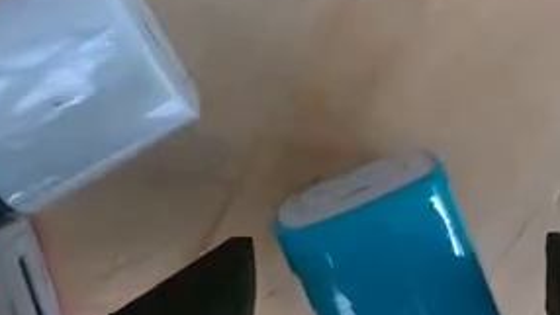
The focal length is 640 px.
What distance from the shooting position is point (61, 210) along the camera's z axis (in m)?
0.123

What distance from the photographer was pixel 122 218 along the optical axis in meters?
0.123

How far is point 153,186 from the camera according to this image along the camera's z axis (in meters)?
0.122

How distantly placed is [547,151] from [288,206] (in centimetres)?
5.4

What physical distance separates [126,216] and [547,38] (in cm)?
8.7

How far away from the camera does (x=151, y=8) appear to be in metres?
0.118

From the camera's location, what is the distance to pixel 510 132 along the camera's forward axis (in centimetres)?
12.1

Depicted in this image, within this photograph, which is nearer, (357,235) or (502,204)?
(357,235)

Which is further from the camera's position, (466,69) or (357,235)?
(466,69)

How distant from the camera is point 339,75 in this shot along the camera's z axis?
119 mm

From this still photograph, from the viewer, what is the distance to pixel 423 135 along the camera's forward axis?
121 millimetres

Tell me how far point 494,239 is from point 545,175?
1.6cm

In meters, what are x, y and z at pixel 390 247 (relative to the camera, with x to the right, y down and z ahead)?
(0.017, 0.013, 0.094)

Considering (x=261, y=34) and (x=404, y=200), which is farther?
(x=261, y=34)

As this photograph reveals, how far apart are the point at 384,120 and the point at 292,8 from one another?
1.06 inches

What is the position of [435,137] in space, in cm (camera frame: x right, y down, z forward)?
(3.0, -0.4, 12.1)

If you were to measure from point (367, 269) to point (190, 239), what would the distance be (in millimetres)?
42

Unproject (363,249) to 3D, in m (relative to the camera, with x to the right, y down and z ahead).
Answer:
(0.013, 0.014, 0.095)

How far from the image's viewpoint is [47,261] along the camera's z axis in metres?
0.124

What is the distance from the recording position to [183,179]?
12.2cm

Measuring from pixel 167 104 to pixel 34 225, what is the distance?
42mm
